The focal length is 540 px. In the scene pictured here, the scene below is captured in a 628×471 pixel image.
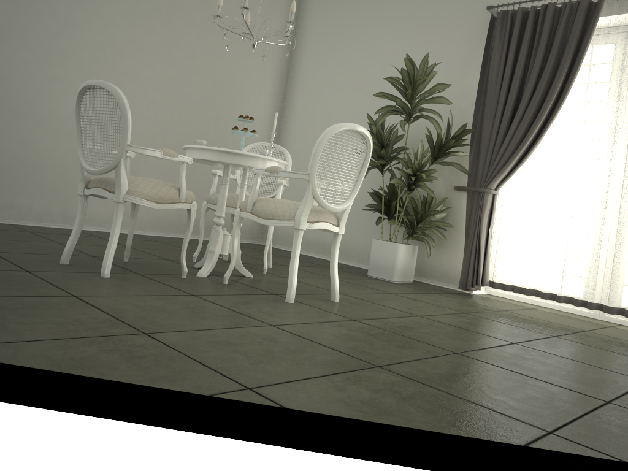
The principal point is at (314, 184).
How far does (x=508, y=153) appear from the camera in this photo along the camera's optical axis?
15.1 ft

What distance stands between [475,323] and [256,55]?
15.0ft

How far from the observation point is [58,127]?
512 cm

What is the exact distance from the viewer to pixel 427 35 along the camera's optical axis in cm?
572

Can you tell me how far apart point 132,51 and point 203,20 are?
0.98m

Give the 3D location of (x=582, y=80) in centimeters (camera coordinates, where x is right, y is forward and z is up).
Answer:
(226, 456, 87)

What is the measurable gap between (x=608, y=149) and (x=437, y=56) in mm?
1961

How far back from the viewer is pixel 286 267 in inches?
189

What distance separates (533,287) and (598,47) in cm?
206

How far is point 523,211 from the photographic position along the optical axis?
4.74 m

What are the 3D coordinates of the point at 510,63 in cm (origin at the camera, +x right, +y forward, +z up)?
(173, 475, 106)

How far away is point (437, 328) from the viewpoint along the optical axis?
2.93m

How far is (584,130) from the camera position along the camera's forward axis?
4.41 meters

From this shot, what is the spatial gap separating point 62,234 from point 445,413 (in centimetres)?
401

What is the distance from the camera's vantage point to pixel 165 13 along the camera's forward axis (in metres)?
5.83

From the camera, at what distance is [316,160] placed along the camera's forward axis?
3018mm

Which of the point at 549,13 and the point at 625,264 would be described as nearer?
the point at 625,264

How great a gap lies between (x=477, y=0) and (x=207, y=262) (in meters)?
3.75

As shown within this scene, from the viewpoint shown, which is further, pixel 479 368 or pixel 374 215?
pixel 374 215

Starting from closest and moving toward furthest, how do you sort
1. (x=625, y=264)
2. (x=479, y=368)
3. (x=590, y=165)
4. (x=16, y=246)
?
(x=479, y=368) → (x=16, y=246) → (x=625, y=264) → (x=590, y=165)

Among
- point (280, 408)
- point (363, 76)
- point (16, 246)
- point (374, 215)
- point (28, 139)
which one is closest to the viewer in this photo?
point (280, 408)

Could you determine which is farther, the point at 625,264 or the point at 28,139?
the point at 28,139

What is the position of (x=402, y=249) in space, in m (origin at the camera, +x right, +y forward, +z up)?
(0.80, 4.91, -0.59)
